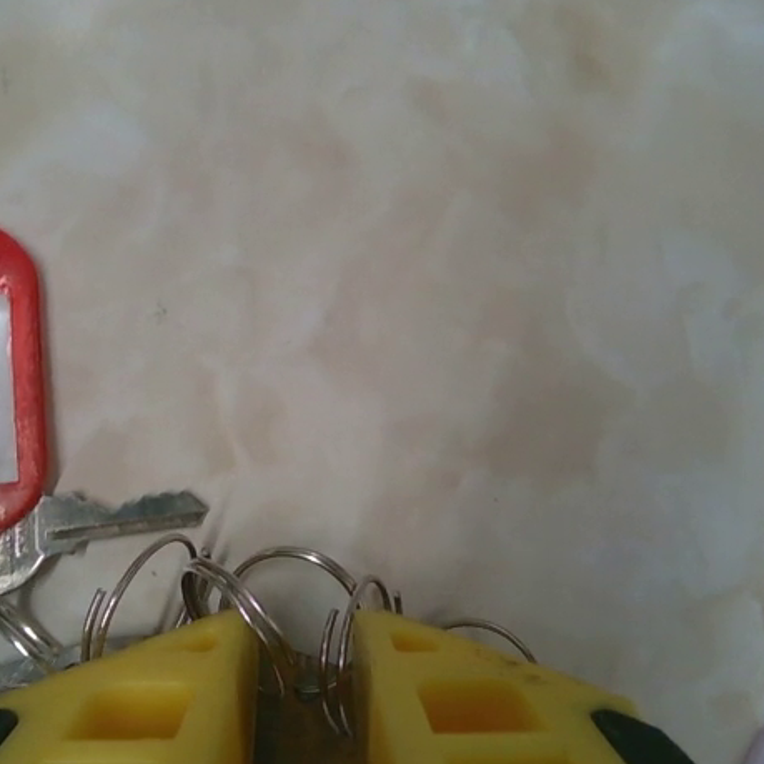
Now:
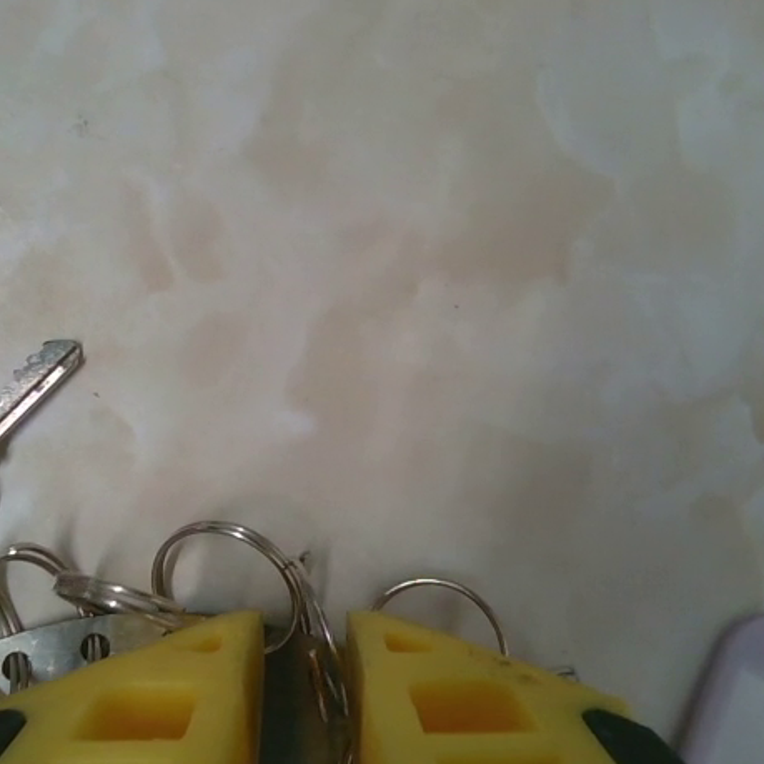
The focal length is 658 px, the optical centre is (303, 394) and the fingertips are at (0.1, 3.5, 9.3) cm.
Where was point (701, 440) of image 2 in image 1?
[718, 635]
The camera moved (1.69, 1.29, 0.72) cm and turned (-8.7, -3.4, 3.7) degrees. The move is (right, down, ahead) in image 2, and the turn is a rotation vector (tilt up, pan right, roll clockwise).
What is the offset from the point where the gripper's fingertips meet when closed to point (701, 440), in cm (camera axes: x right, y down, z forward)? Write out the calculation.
In image 1: (718, 635)
Lens distortion: small
With the camera's turn undone = (718, 635) rotated by (8.7, 3.4, -3.7) degrees = (768, 506)
Shift in x = 768 - 701 = 67 px
Pixels from centre = 768 - 303 = 465 px
Depth = (focal length * move right - pixels from centre * move ahead) / shift = (658 * 1.69 - 465 * 0.72) / 67 = (1112.02 - 334.8) / 67 = 777.22 / 67 = 11.6 cm
Right of the camera = (x - centre x) * depth / focal length = (701 - 303) * 11.6 / 658 = 7.0 cm
Down from the camera = (y - centre y) * depth / focal length = (440 - 394) * 11.6 / 658 = 0.8 cm
Offset = (right, down, depth) - fingertips = (7.0, 0.8, 11.6) - (0.1, 3.5, 9.3) = (6.9, -2.7, 2.3) cm
Between the fingers? no
